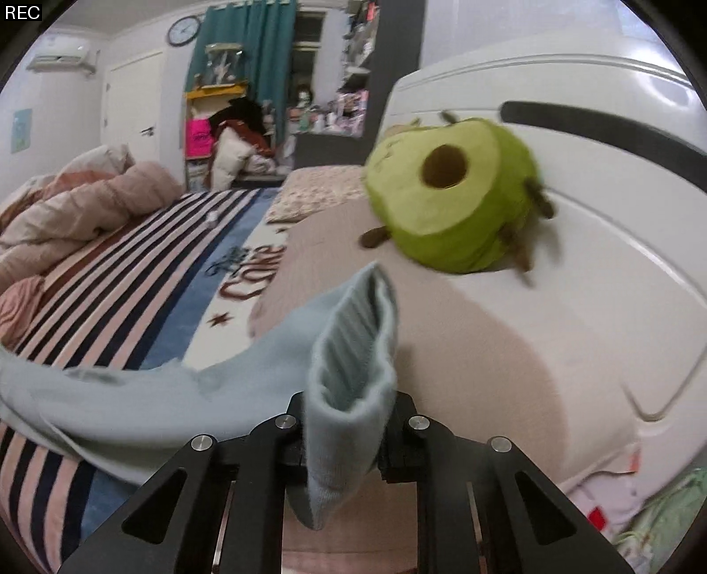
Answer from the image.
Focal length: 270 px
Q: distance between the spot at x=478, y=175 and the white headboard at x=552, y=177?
about 141 mm
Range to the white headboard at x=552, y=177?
about 308 mm
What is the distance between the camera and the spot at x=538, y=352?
about 194 mm
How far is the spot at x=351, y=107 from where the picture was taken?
about 1696 mm
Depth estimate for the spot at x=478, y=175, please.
about 333 mm
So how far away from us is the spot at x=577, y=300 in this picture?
about 272 mm
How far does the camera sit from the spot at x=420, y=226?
about 390 mm
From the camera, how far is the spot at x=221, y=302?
about 427 mm
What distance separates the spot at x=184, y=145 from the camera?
about 2052 mm
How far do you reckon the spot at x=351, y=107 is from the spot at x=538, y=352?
about 2139 mm
